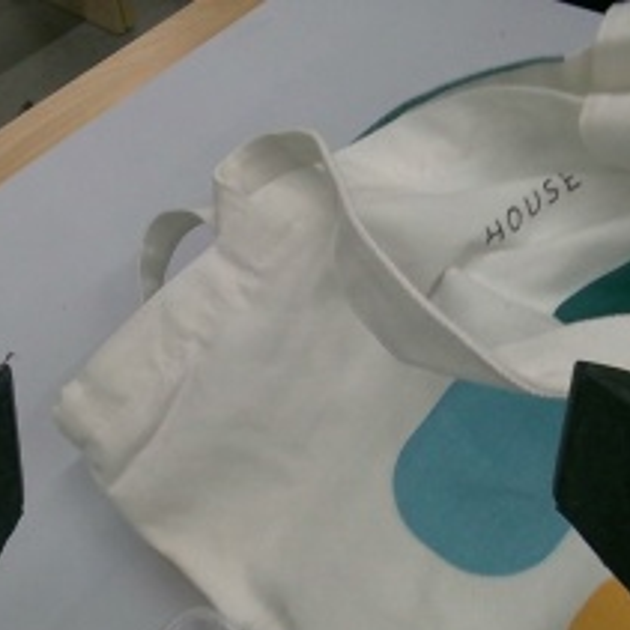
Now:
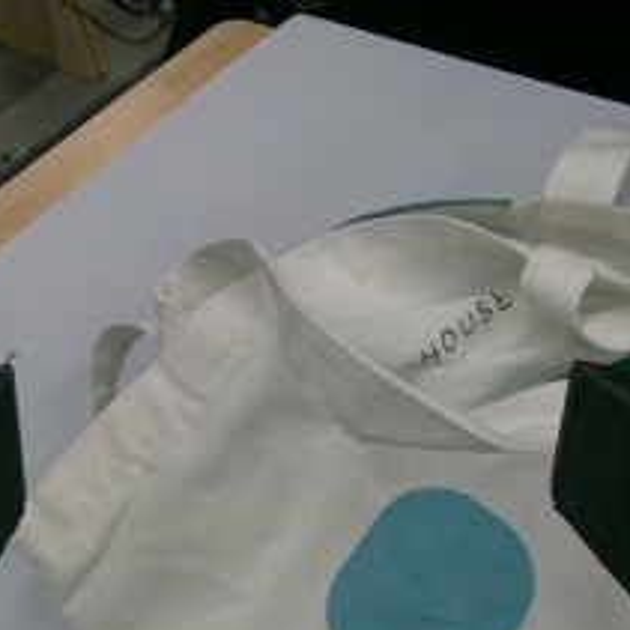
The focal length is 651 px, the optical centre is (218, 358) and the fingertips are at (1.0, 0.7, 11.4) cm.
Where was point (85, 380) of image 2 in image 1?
[134, 269]
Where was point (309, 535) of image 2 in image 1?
[377, 411]
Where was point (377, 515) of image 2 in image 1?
[449, 385]
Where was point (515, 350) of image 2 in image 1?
[583, 229]
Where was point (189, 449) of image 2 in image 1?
[249, 324]
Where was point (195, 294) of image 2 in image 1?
[253, 180]
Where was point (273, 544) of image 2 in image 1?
[336, 416]
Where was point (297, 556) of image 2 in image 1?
[362, 427]
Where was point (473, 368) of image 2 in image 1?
[538, 250]
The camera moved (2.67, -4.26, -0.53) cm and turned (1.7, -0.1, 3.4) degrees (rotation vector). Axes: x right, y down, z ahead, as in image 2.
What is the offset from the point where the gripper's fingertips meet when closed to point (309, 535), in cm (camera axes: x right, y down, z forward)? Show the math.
Same point in image 1: (377, 411)
Lens distortion: small
Without the rotation = (377, 411) rotated by (-1.7, 0.1, -3.4) degrees = (382, 421)
Parallax in y = 421 - 535 = -114 px
Pixels from centre = 421 - 358 = 63 px
Depth = (focal length * move down - pixels from centre * move ahead) / parallax = (651 * (-4.26) - 63 * (-0.53)) / (-114) = (-2773.26 - (-33.39)) / (-114) = -2739.87 / (-114) = 24.0 cm
Right of the camera = (x - centre x) * depth / focal length = (309 - 218) * 24.0 / 651 = 3.4 cm
Down from the camera = (y - centre y) * depth / focal length = (535 - 358) * 24.0 / 651 = 6.5 cm
Offset = (right, down, depth) - fingertips = (3.4, 6.5, 24.0) - (1.0, 0.7, 11.4) = (2.4, 5.8, 12.6) cm
Would closing now pinch that exact spot? no
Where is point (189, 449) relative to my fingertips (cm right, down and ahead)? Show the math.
Same point in image 1: (249, 324)
Lens distortion: small
Without the rotation = (249, 324) rotated by (-1.7, 0.1, -3.4) degrees = (249, 342)
Parallax in y = 342 - 449 = -107 px
Pixels from centre = 342 - 358 = -16 px
Depth = (focal length * move down - pixels from centre * move ahead) / parallax = (651 * (-4.26) - (-16) * (-0.53)) / (-107) = (-2773.26 - 8.48) / (-107) = -2781.74 / (-107) = 26.0 cm
Right of the camera = (x - centre x) * depth / focal length = (189 - 218) * 26.0 / 651 = -1.2 cm
Down from the camera = (y - centre y) * depth / focal length = (449 - 358) * 26.0 / 651 = 3.6 cm
Offset = (right, down, depth) - fingertips = (-1.2, 3.6, 26.0) - (1.0, 0.7, 11.4) = (-2.2, 2.9, 14.6) cm
Would closing now pinch that exact spot? no
